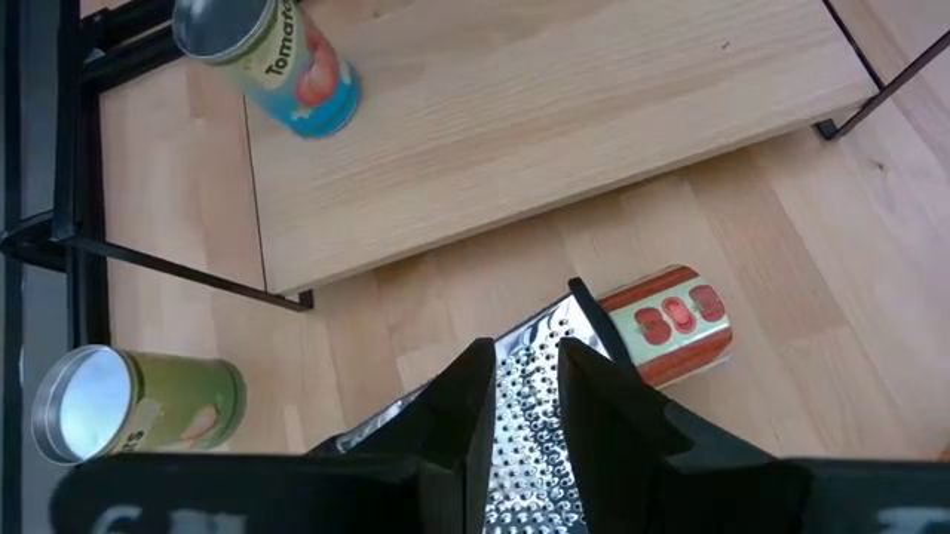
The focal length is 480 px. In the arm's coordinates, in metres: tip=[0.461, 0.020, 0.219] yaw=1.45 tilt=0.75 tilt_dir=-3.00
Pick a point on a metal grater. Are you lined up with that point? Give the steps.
Metal grater: at (527, 423)
Going straight down, the gripper lands at: (577, 420)
Offset right in the picture ≈ -0.022 m
Offset up in the picture ≈ -0.005 m
Picture right, in the arm's axes = (cos(yaw), sin(yaw)) = (cos(1.45), sin(1.45)) = (0.121, 0.993)
Picture up, in the arm's axes = (-sin(yaw), cos(yaw)) = (-0.993, 0.121)
Move = offset right × picture right + offset up × picture up = -0.022 × (0.121, 0.993) + (-0.005) × (-0.993, 0.121) = (0.002, -0.022) m
New position = tip + move = (0.461, 0.020) + (0.002, -0.022) = (0.463, -0.002) m
Length of the move = √(0.002² + (-0.022)²) = 0.022 m
Lined up (within 0.02 m)? 0.022 ≥ 0.02, so no
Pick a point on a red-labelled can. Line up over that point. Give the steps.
Red-labelled can: at (668, 324)
Going straight down, the gripper lands at: (577, 420)
Offset right in the picture ≈ 0.053 m
Offset up in the picture ≈ 0.043 m
Picture right, in the arm's axes = (cos(yaw), sin(yaw)) = (cos(1.45), sin(1.45)) = (0.121, 0.993)
Picture up, in the arm's axes = (-sin(yaw), cos(yaw)) = (-0.993, 0.121)
Move = offset right × picture right + offset up × picture up = 0.053 × (0.121, 0.993) + 0.043 × (-0.993, 0.121) = (-0.036, 0.058) m
New position = tip + move = (0.461, 0.020) + (-0.036, 0.058) = (0.425, 0.078) m
Length of the move = √((-0.036)² + 0.058²) = 0.068 m
Lined up to begin with (within 0.02 m)? 0.068 ≥ 0.02, so no
